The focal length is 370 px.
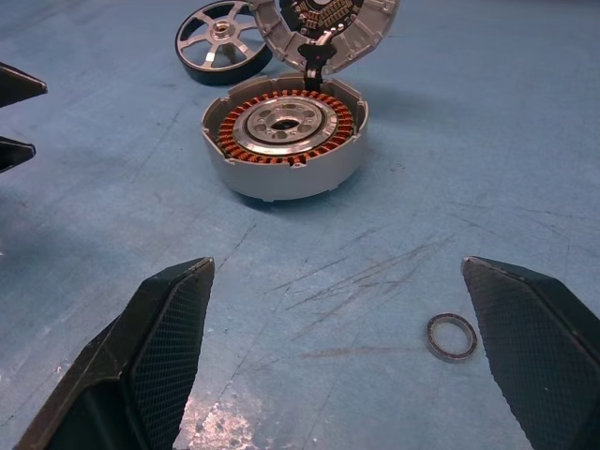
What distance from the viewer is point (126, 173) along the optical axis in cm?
23.8

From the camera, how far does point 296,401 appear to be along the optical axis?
0.465 ft

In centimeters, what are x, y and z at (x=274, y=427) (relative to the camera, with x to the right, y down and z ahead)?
(-0.8, 7.5, 13.6)

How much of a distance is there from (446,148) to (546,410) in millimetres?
191

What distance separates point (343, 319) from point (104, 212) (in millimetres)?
150

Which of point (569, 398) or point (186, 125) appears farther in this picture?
point (186, 125)

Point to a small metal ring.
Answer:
(453, 337)

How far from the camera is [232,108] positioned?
0.776 ft

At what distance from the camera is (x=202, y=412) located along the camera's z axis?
14.1 centimetres

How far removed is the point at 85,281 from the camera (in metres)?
0.183

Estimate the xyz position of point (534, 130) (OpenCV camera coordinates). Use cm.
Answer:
(15.9, -6.2, 24.3)

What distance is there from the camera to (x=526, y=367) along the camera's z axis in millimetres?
75

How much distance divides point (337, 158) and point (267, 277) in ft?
0.232

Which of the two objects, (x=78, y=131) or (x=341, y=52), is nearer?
(x=341, y=52)

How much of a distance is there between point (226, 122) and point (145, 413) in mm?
189

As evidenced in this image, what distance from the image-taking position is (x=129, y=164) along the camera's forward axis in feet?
0.800

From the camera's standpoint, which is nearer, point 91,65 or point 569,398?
point 569,398

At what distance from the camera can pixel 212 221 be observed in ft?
0.674
